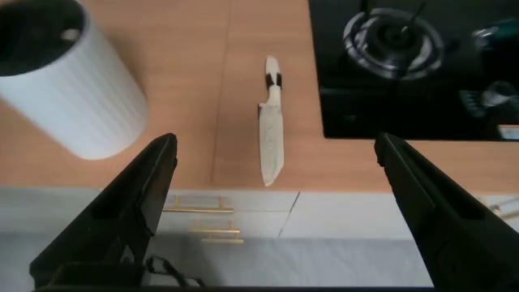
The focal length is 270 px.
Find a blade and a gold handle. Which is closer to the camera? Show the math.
Blade: pixel (271, 118), depth ≈ 49.2 cm
Gold handle: pixel (219, 210), depth ≈ 56.7 cm
Compare the depths: 49.2 < 56.7
Closer: blade
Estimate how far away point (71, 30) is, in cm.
32.2
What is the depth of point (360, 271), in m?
1.124
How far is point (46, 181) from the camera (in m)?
0.444
